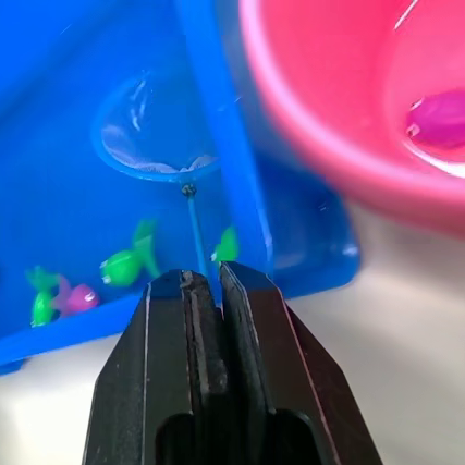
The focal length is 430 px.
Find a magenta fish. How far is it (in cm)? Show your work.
Location: (451, 114)
Opposite edges: (452, 92), (452, 148)
Span in pixels = 148 - 92 = 56 px
Actual span ≈ 1.7 cm
Distance from the camera = focal length * actual span / span in pixels = 430 * 1.7 / 56 = 13.1 cm
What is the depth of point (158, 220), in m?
0.188
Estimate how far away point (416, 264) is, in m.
0.140
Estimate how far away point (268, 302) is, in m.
0.072
